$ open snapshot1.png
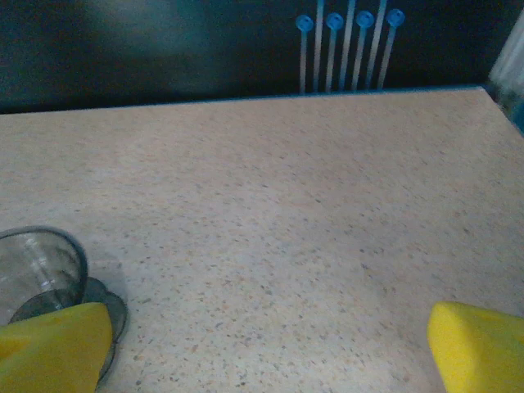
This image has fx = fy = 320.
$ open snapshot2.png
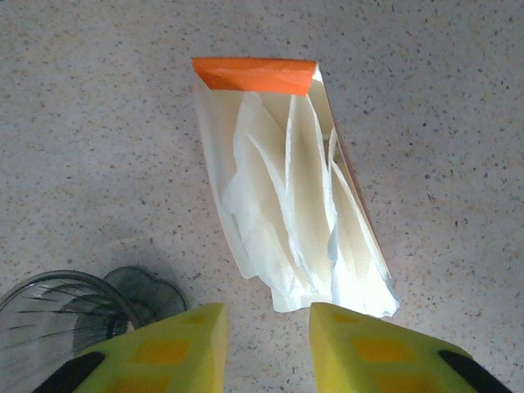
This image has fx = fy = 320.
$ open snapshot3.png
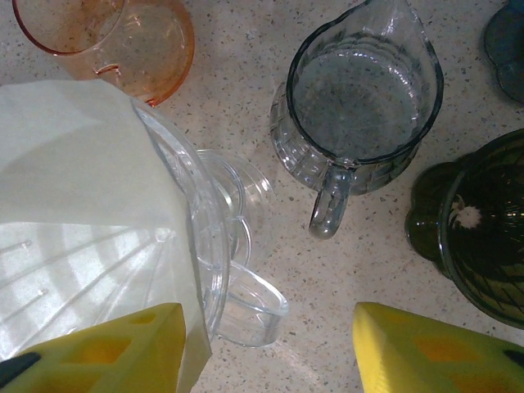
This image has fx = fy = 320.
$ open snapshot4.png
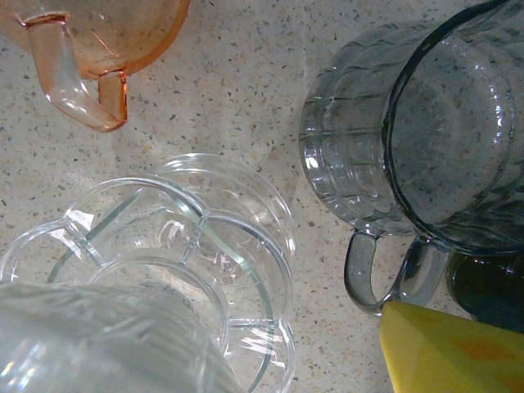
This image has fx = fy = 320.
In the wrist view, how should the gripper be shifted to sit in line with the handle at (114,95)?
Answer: left: 74 mm, up: 49 mm
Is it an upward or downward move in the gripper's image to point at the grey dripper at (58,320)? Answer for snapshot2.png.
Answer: down
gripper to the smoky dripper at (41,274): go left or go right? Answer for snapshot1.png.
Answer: left
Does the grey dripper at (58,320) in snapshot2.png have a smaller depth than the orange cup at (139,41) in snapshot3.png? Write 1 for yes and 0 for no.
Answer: 1
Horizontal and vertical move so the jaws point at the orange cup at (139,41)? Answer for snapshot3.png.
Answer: left: 109 mm, up: 74 mm
